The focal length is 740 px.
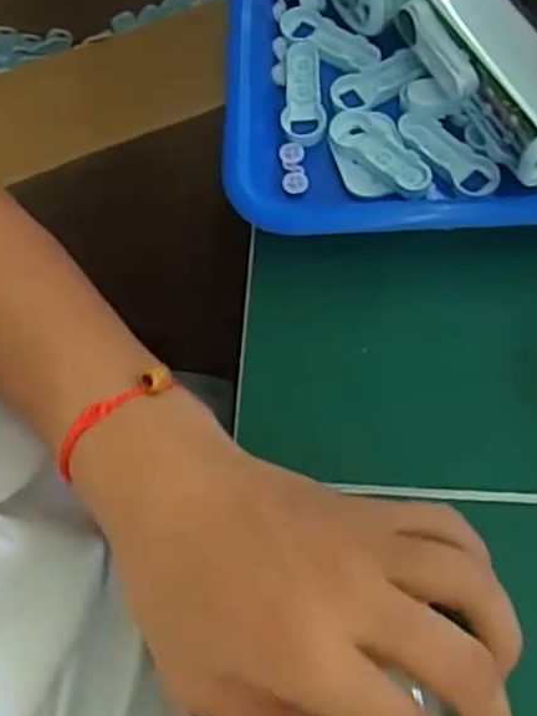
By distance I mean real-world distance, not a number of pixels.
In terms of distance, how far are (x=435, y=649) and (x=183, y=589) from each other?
0.243 ft

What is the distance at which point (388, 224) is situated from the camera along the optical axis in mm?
280

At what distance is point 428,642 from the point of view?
218 mm

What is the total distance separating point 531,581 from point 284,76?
0.229m

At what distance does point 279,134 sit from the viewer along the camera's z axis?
31.5cm

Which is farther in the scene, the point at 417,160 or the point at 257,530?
the point at 417,160

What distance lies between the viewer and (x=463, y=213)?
0.275 meters

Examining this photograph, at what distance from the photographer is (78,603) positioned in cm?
27.9

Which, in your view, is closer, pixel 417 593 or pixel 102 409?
pixel 417 593

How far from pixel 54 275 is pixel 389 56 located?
6.77 inches

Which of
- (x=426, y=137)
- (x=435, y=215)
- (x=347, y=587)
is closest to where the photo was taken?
(x=347, y=587)

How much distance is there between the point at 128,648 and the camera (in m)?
0.292

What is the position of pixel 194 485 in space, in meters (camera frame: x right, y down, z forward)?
(-0.023, 0.040, 0.242)

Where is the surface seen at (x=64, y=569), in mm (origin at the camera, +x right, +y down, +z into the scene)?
(-72, 74, 276)

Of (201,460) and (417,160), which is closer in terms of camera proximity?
(201,460)

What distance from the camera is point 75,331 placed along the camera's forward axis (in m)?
0.268

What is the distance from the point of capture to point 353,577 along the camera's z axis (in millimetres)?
227

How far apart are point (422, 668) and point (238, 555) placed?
6.0 centimetres

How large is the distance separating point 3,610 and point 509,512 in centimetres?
17.6

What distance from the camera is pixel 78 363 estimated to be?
0.261m

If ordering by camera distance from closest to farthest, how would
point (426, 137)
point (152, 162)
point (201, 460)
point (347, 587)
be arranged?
point (347, 587), point (201, 460), point (426, 137), point (152, 162)

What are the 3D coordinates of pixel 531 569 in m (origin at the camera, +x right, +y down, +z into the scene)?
(0.094, 0.075, 0.272)

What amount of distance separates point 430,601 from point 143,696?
129 millimetres
